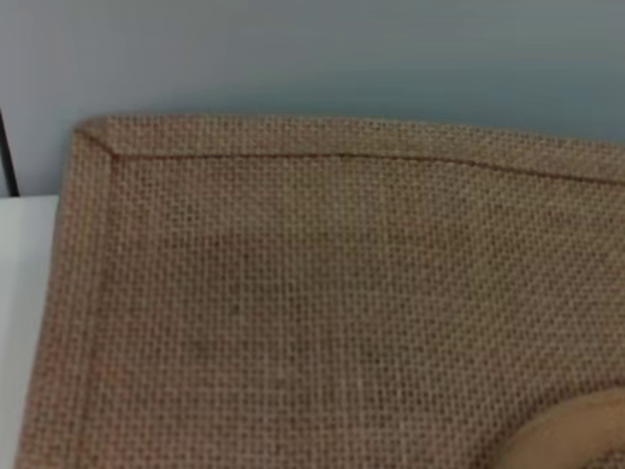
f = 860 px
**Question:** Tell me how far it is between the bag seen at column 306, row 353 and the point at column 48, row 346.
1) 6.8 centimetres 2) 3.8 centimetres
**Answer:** 1

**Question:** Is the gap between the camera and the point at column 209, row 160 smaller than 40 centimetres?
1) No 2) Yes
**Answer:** 2

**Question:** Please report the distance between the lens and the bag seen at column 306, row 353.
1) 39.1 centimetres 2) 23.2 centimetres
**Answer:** 2

